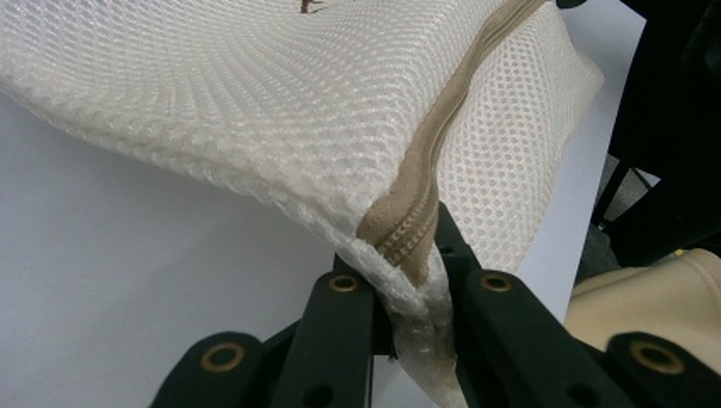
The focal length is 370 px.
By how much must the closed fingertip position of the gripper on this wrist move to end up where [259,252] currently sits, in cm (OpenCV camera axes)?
(-4.3, 0.8, 0.7)

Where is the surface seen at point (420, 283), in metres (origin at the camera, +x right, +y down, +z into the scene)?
(0.012, 0.016, 0.074)

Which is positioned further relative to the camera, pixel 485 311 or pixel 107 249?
pixel 107 249

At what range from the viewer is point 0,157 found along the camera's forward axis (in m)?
0.110

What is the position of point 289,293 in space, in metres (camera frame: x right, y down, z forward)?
(-0.022, 0.028, 0.117)

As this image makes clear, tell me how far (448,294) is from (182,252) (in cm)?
8.1

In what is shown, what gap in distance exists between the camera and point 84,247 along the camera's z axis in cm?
10.5

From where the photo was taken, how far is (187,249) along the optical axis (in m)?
0.113

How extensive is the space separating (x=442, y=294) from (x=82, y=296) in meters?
0.096

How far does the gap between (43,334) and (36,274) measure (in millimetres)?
17

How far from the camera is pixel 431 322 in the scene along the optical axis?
0.074 metres

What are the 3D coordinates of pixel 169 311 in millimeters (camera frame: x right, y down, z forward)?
(-54, 31, 104)

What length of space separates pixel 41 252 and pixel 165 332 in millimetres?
41

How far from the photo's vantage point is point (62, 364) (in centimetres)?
9.1

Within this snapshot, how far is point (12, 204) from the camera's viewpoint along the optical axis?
4.14 inches

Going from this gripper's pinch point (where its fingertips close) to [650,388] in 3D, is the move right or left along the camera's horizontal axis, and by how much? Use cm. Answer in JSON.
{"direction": "right", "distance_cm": 2.9}

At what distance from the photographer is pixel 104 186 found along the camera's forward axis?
0.114 meters

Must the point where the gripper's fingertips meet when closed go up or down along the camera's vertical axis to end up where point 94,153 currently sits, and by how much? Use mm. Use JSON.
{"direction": "up", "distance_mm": 24}

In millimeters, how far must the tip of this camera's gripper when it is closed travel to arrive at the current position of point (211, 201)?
61

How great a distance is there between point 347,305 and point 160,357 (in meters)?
0.064

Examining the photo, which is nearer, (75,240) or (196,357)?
(196,357)

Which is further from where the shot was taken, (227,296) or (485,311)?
(227,296)

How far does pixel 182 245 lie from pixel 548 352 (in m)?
0.102

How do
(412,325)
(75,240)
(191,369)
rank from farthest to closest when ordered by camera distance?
1. (75,240)
2. (412,325)
3. (191,369)

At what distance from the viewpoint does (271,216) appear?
12.7 cm

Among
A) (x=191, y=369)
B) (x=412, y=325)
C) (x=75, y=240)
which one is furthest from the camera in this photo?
(x=75, y=240)

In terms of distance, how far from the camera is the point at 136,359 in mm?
96
